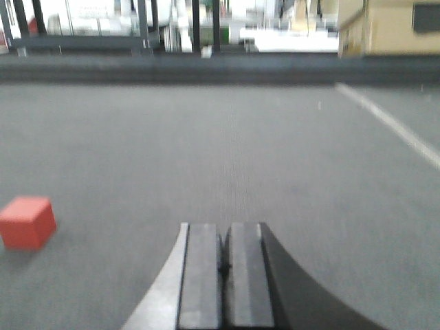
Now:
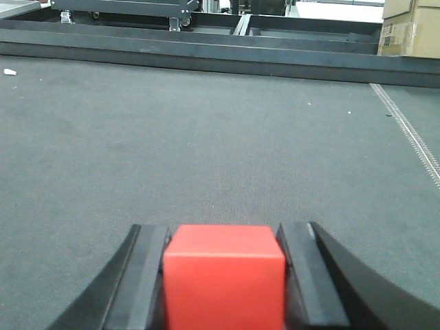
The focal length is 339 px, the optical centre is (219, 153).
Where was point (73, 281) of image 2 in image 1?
[1, 273]
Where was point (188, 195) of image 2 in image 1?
[152, 181]
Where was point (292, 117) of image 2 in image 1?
[262, 113]
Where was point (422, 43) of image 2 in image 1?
[380, 40]
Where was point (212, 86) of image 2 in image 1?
[177, 95]
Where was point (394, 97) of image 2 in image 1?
[362, 92]
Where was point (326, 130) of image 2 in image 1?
[299, 120]
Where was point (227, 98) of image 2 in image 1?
[193, 103]
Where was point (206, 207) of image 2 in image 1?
[174, 190]
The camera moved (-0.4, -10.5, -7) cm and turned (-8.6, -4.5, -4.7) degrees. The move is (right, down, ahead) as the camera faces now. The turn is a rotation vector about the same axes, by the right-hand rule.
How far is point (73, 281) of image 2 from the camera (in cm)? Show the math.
Match in image 1: (1, 273)
Lens distortion: small
With the camera's turn undone = (1, 273) rotated by (8.6, 4.5, 4.7) degrees = (37, 199)
Shift in y = 199 - 281 = -82 px
Pixels from centre = 199 - 153 = 46 px
Depth = (focal length × move down - pixels from centre × move ahead) / shift = (339 × (-10.5) - 46 × (-7)) / (-82) = (-3559.5 - (-322)) / (-82) = -3237.5 / (-82) = 39.5 cm
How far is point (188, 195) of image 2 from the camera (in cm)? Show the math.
Match in image 1: (152, 181)
Lens distortion: small
With the camera's turn undone = (152, 181) rotated by (8.6, 4.5, 4.7) degrees = (179, 126)
Shift in y = 126 - 195 = -69 px
Pixels from centre = 126 - 153 = -27 px
Depth = (focal length × move down - pixels from centre × move ahead) / shift = (339 × (-10.5) - (-27) × (-7)) / (-69) = (-3559.5 - 189) / (-69) = -3748.5 / (-69) = 54.3 cm
